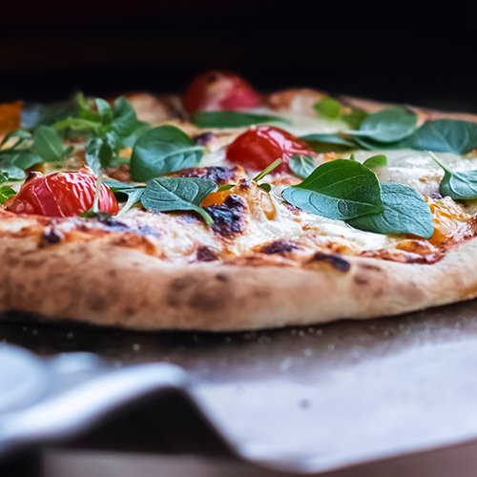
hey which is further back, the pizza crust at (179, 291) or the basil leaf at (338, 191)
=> From the camera's viewpoint, the farther of the pizza crust at (179, 291) and the basil leaf at (338, 191) is the basil leaf.
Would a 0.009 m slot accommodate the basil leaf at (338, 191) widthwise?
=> no
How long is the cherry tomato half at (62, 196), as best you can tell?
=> The longest measurement of the cherry tomato half at (62, 196) is around 0.036 m.
